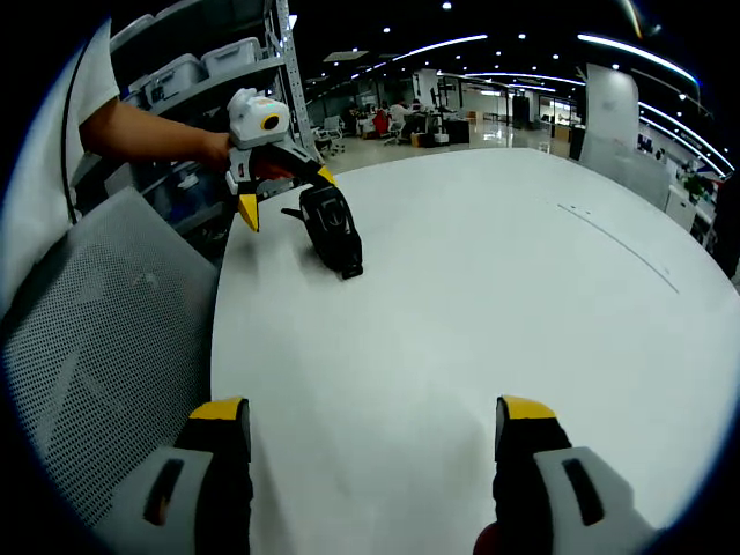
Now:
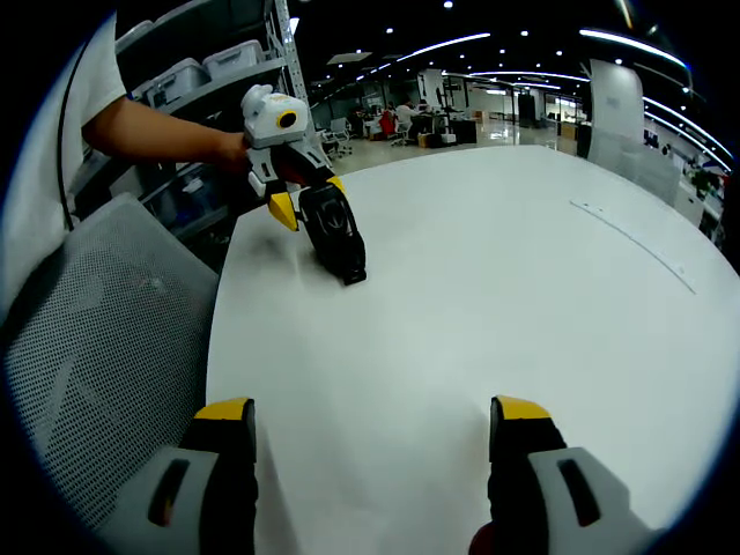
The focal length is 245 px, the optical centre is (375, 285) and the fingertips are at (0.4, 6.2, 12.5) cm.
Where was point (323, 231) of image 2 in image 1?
[323, 229]
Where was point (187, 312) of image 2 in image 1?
[189, 307]
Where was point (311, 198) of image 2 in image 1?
[312, 197]
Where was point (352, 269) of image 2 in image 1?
[349, 264]
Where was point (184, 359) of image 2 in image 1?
[187, 352]
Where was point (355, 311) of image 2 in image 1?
[352, 305]
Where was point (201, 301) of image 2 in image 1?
[203, 295]
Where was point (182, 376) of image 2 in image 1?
[185, 370]
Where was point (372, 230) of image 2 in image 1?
[368, 229]
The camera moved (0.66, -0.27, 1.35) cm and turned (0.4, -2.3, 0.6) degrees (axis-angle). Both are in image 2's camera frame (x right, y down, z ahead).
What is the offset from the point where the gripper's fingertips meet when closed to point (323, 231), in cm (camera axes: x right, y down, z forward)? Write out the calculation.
In image 1: (323, 229)
Lens distortion: small
With the camera's turn undone = (323, 229) rotated by (-0.4, 2.3, -0.6) degrees = (333, 232)
Disparity in x = 333 - 323 = 10 px
Pixels from centre = 333 - 375 = -42 px
Depth = (focal length × move right - pixels from centre × move ahead) / disparity = (245 × 0.66 - (-42) × 1.35) / 10 = (161.7 - (-56.7)) / 10 = 218.4 / 10 = 21.8 cm
Right of the camera ≈ -4.8 cm
Down from the camera ≈ -5.0 cm
Offset = (right, down, depth) - fingertips = (-4.8, -5.0, 21.8) - (0.4, 6.2, 12.5) = (-5.2, -11.2, 9.3) cm
Between the fingers? no
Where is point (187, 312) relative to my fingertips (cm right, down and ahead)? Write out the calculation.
In image 1: (189, 307)
Lens distortion: too large to triangulate
Estimated depth ≈ 22.3 cm
Right of the camera ≈ -21.8 cm
Down from the camera ≈ 3.1 cm
Offset = (right, down, depth) - fingertips = (-21.8, 3.1, 22.3) - (0.4, 6.2, 12.5) = (-22.2, -3.1, 9.8) cm
Between the fingers? no
